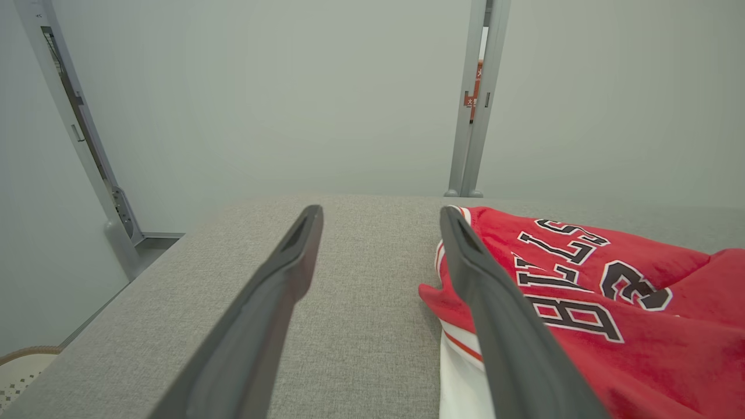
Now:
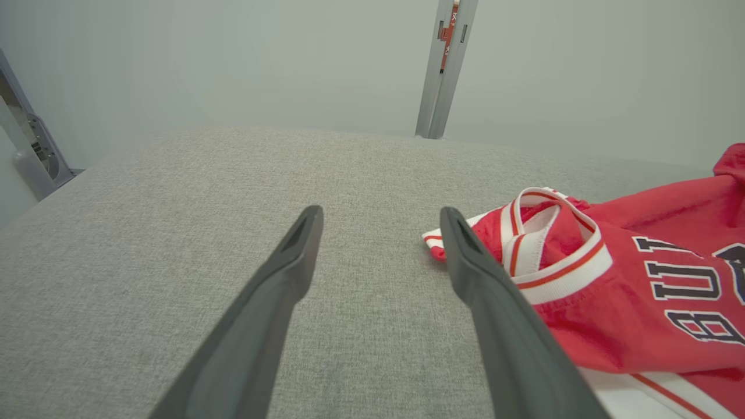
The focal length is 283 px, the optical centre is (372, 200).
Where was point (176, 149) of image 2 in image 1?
[253, 221]
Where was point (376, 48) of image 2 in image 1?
[409, 119]
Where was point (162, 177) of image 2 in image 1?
[247, 247]
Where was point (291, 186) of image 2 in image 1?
[354, 252]
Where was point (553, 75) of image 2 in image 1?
[576, 130]
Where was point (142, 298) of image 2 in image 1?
hidden
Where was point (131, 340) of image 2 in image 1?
hidden
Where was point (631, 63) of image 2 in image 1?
[653, 112]
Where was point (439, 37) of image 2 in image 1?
[465, 104]
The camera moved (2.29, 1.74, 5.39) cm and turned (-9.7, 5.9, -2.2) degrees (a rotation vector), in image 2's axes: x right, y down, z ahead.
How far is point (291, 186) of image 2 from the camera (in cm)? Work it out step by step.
Same point in image 1: (354, 252)
Lens distortion: small
Corrected for the turn = (354, 252) rotated by (9.7, -5.9, 2.2) degrees = (324, 203)
Disparity in x = 324 − 291 = 33 px
Pixels from centre = 324 − 372 = -48 px
Depth = (focal length × move right − pixels from centre × move ahead) / disparity = (283 × 2.29 − (-48) × 5.39) / 33 = (648.07 − (-258.72)) / 33 = 906.79 / 33 = 27.5 cm
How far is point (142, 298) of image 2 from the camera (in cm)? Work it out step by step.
Same point in image 1: hidden, so can't triangulate
Depth by eye ≈ 17.8 cm
